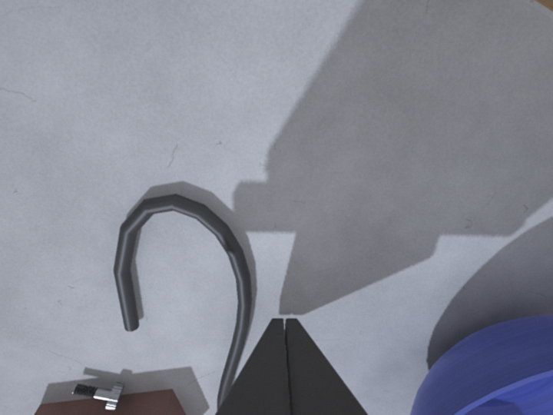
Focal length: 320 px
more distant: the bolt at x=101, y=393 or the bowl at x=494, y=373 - The bolt.
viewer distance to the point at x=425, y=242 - 12.4 cm.
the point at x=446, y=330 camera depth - 14.8 cm.
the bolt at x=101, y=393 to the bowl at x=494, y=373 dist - 16.8 cm.
